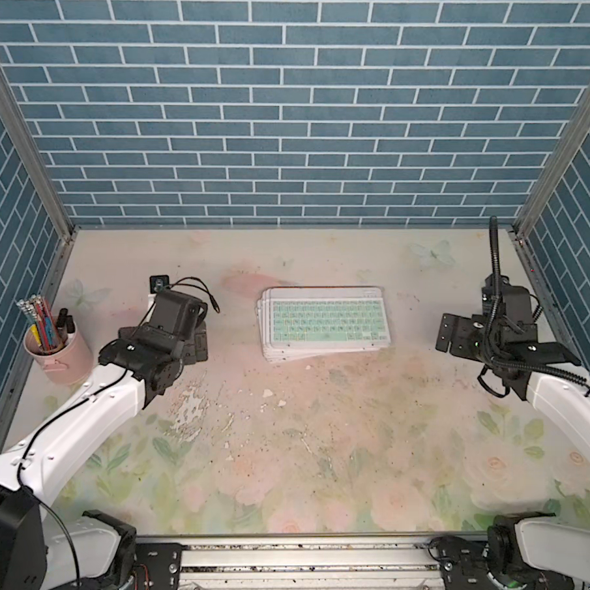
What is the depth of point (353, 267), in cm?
117.4
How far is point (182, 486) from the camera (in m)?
0.837
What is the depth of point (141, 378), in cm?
57.0
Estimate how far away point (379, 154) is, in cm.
110.7
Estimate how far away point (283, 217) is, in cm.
126.1
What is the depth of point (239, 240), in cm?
122.1
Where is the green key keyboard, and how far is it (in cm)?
(299, 318), 102.3 cm
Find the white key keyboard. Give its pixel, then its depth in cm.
(272, 355), 98.6 cm
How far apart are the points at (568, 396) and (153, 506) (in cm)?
65.7
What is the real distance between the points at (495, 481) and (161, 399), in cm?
63.0
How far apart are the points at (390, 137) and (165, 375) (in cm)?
72.7
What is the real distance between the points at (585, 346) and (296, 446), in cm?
67.3
